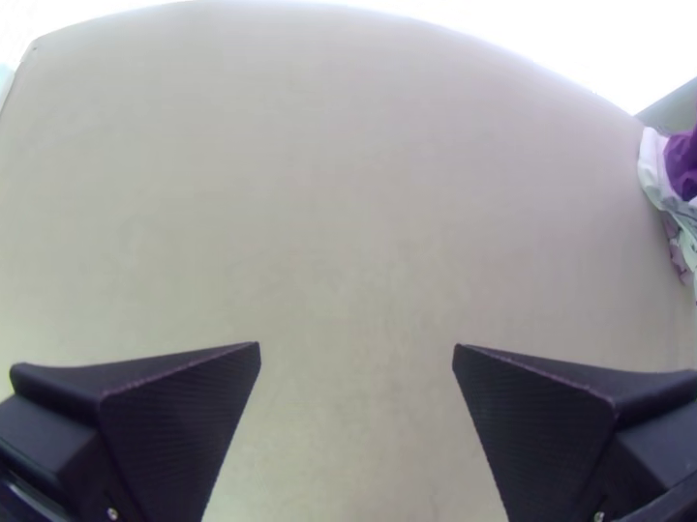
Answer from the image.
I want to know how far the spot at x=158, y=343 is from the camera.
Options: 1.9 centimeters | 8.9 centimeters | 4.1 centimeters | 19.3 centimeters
19.3 centimeters
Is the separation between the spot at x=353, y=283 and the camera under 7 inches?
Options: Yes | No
No
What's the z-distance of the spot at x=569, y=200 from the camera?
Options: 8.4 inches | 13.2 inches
13.2 inches
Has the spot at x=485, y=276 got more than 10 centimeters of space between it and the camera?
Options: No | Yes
Yes
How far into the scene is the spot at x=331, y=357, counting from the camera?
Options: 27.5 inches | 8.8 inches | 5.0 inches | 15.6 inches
8.8 inches
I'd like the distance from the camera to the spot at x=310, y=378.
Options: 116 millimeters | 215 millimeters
215 millimeters
